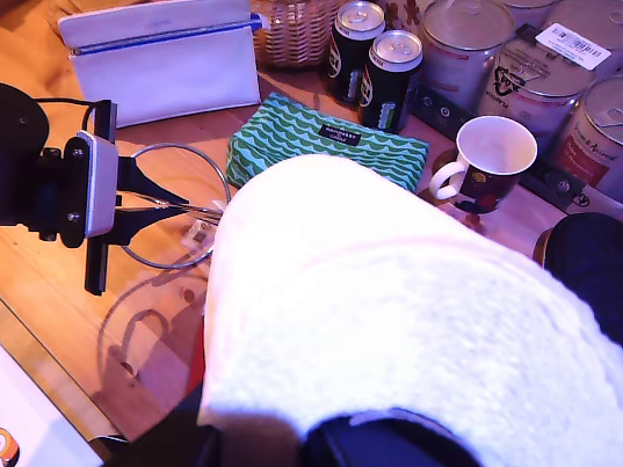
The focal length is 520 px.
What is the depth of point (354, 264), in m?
0.08
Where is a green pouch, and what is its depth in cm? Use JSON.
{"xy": [283, 130], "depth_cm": 66.0}
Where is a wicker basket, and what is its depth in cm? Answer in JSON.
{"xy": [302, 14], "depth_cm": 65.6}
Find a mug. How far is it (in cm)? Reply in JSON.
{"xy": [498, 147], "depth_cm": 55.8}
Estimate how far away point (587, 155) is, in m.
0.54
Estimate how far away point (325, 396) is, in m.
0.09
